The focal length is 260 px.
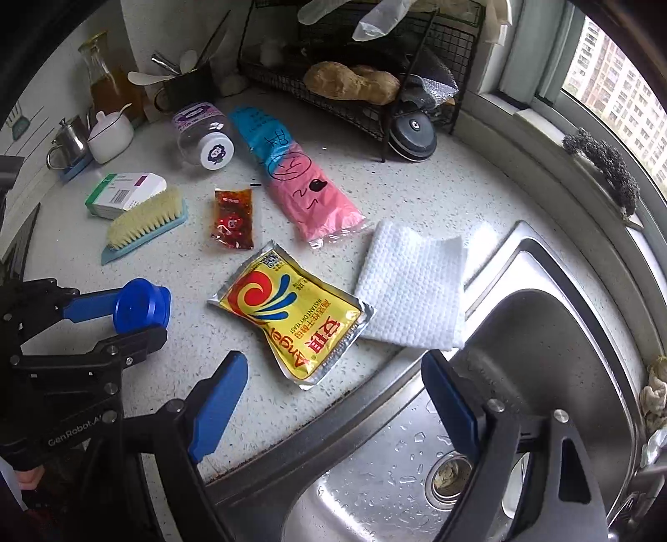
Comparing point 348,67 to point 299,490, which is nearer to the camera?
point 299,490

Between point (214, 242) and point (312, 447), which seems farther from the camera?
point (214, 242)

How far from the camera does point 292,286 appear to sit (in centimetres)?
17.2

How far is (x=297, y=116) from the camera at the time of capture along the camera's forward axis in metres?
0.297

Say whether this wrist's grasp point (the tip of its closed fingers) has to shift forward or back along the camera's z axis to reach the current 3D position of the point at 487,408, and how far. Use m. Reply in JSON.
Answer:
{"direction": "back", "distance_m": 0.062}

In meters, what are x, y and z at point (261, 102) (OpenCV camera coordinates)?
(-0.120, -0.294, 0.324)

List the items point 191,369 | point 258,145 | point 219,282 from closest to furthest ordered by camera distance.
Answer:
point 191,369 → point 219,282 → point 258,145

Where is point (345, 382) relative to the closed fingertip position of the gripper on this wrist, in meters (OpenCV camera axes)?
(0.005, 0.026, 0.025)

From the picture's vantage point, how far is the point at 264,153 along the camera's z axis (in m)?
0.228

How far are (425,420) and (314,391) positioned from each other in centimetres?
24.7

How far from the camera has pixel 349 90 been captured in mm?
194

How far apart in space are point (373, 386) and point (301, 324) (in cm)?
6.1

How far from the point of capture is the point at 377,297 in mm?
171

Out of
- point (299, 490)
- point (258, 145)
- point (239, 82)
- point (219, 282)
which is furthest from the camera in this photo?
point (239, 82)

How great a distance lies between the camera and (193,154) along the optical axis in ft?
0.732

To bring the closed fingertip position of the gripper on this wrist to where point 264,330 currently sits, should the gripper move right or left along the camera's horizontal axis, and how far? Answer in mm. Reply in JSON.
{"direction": "left", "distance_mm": 46}

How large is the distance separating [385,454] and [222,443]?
9.72 inches

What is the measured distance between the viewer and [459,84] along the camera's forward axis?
8.64 inches

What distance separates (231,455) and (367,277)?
155mm

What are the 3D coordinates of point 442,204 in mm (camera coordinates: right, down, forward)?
(104, -77, 225)

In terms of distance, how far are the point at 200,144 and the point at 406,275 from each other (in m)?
0.232

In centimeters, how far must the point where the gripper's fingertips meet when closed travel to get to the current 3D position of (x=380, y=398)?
4.9

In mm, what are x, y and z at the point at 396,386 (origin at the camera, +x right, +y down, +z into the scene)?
(39, 66, 153)

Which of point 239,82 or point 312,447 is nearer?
point 312,447

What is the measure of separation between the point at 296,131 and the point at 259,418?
308 mm

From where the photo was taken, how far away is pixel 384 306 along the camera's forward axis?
16.7cm

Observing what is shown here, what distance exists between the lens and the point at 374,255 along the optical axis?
182 mm
